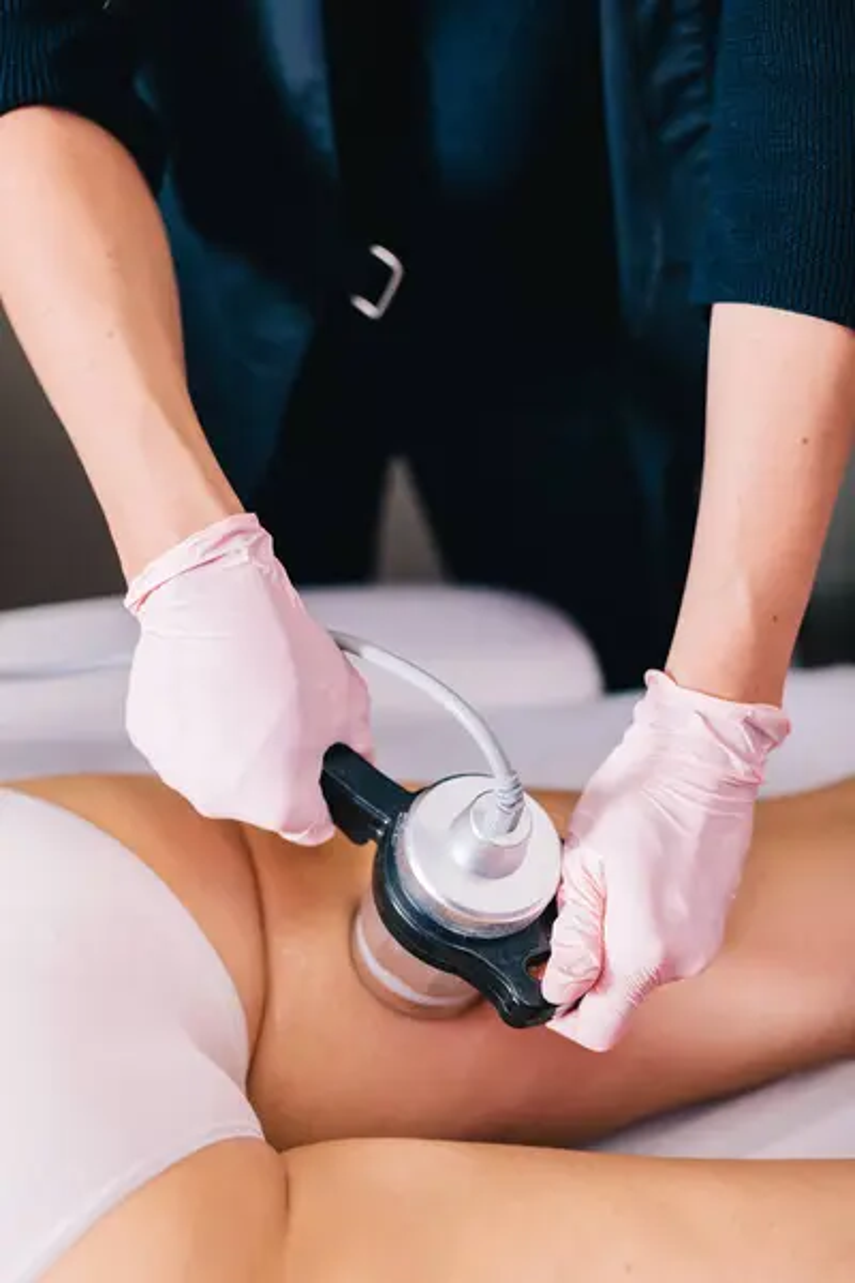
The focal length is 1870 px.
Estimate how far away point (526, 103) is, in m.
0.834
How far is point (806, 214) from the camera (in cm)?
73.8
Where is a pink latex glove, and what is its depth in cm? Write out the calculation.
Location: (655, 856)
Edge pixels: (578, 1040), (719, 702)
Size in pixels = sqrt((719 - 578)^2 + (1040 - 702)^2) = 366 px
Actual size: about 14.5 cm
Distance = focal length * actual size / size in pixels = 1870 * 14.5 / 366 = 74.1 cm
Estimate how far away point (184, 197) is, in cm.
88.1
